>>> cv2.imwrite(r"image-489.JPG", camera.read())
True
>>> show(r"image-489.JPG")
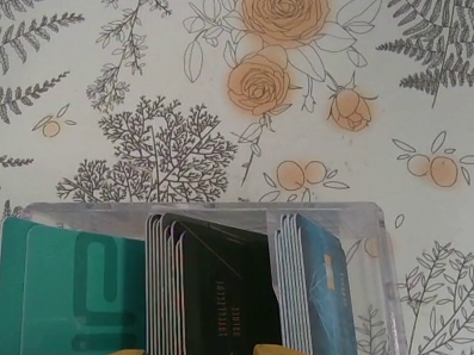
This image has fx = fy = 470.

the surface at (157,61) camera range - 8.2 inches
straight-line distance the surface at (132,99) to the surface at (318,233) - 4.0 inches
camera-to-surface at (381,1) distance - 8.7 inches
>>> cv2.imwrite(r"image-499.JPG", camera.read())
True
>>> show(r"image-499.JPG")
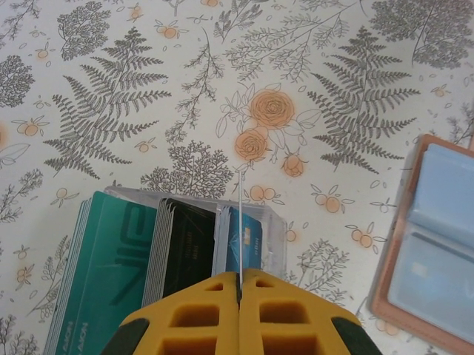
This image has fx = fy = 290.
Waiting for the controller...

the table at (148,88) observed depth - 10.4 inches
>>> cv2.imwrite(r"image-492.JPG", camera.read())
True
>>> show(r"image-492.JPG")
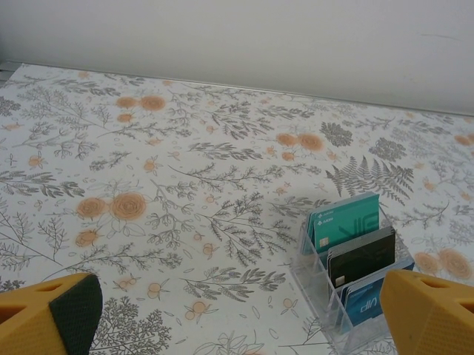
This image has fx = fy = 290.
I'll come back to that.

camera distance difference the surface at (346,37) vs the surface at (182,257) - 8.8 inches
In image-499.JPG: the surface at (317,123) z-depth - 10.1 inches
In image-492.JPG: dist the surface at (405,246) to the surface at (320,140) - 7.9 inches
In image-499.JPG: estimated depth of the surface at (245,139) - 9.9 inches
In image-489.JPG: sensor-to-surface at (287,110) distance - 8.0 inches
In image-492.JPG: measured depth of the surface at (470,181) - 18.6 inches
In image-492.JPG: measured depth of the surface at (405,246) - 14.5 inches
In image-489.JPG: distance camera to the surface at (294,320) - 4.8 inches
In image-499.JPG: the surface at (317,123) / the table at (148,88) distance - 6.1 inches
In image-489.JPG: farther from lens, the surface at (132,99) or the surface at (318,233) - The surface at (132,99)
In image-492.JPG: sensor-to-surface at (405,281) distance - 3.2 inches
